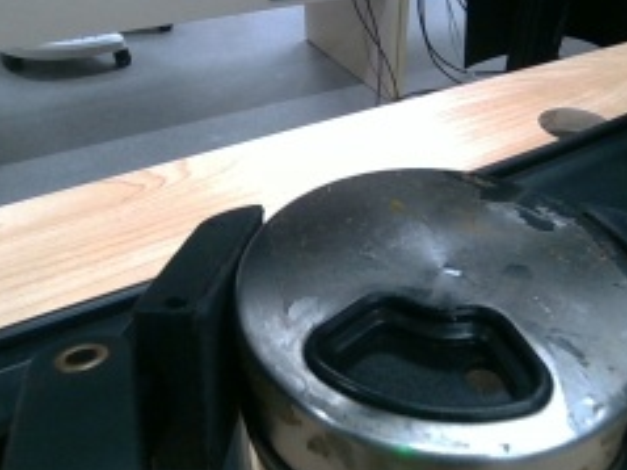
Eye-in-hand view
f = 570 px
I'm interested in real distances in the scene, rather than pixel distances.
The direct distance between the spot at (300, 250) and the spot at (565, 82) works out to 40.9 cm.
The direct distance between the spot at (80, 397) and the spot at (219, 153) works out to 29.0 cm.
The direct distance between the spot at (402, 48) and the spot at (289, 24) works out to 83.1 cm.
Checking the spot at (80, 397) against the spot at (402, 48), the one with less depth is the spot at (80, 397).
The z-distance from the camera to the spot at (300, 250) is 8.3 cm.
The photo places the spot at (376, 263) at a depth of 8.0 cm.
